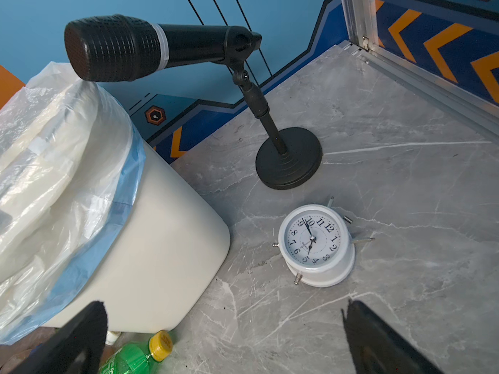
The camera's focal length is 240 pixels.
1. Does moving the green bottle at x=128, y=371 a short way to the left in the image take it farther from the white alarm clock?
Yes.
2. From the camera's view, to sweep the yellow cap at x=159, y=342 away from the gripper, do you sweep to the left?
Yes.
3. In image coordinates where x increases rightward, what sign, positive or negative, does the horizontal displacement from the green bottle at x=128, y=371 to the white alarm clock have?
Positive.
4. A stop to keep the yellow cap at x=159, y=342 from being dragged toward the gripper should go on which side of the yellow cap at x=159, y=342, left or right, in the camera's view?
Right.
